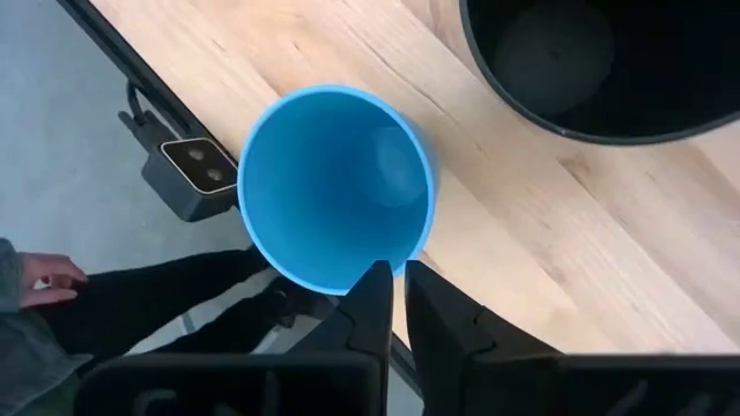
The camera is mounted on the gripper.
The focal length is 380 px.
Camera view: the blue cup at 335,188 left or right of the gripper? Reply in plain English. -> Horizontally, the blue cup at 335,188 is offset from the gripper to the left.
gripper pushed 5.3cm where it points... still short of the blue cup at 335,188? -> yes
